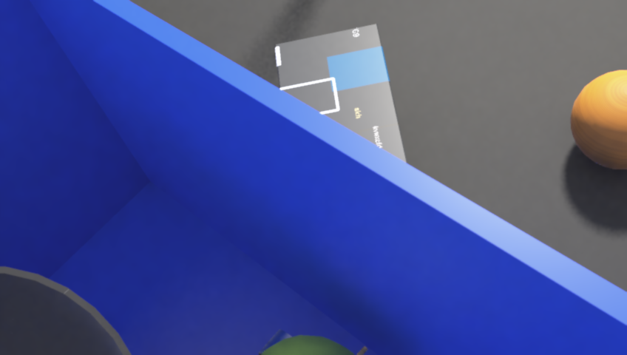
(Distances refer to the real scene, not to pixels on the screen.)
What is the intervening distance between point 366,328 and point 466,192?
0.129m

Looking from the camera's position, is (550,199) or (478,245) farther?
(550,199)

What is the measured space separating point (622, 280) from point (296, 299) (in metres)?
0.195

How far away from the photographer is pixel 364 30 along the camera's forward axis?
441mm

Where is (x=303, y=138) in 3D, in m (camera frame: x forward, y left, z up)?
(0.254, 0.004, 0.014)

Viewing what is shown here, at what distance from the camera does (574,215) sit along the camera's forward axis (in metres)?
0.453

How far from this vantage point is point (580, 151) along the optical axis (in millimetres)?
477

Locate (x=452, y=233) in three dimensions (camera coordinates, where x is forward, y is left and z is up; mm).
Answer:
(226, -43, -17)

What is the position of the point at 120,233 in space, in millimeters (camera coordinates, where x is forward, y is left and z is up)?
(503, 134, -39)

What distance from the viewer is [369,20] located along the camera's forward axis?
577 mm

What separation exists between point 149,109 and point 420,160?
0.201m

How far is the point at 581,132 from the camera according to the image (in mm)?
444

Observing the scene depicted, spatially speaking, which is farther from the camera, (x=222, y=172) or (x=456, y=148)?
(x=456, y=148)

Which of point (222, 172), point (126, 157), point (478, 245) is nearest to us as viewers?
point (478, 245)

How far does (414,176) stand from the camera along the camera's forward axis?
22.9cm

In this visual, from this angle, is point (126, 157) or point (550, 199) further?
point (126, 157)

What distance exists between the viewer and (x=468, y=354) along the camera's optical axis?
11.97 inches

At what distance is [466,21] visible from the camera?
55.8 centimetres

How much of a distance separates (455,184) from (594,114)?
3.83 inches

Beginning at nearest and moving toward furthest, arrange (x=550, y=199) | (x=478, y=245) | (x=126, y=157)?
(x=478, y=245)
(x=550, y=199)
(x=126, y=157)

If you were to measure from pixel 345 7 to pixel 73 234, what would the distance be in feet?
0.908

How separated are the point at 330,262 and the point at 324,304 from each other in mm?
82

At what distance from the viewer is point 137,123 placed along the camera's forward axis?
417mm
